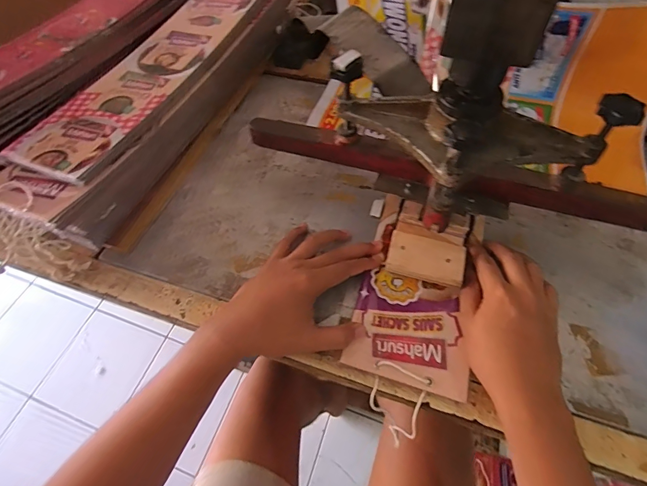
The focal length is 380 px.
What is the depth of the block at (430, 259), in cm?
40.7
